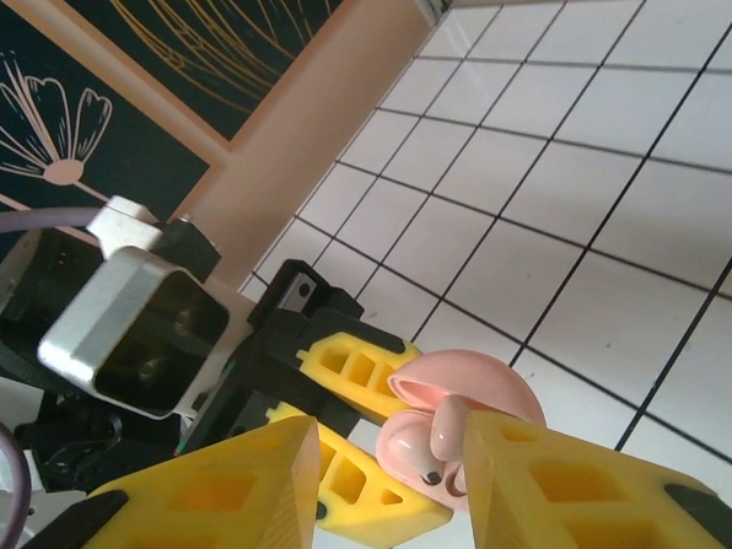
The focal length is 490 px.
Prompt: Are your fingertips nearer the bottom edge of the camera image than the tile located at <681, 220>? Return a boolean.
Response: True.

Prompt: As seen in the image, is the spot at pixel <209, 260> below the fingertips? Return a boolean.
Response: False.

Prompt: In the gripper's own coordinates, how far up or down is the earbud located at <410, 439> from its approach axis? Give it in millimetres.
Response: It's 32 mm down in the gripper's frame.

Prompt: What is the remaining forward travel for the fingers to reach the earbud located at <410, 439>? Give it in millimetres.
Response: About 29 mm, forward only.

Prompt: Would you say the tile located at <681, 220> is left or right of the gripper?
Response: Right for the tile located at <681, 220>.

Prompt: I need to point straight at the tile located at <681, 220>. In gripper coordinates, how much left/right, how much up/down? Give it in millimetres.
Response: It's 236 mm right and 70 mm down in the gripper's frame.

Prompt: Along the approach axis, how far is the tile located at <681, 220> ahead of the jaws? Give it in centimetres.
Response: Still 28.9 cm.

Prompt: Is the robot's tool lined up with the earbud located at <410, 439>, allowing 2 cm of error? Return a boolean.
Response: false

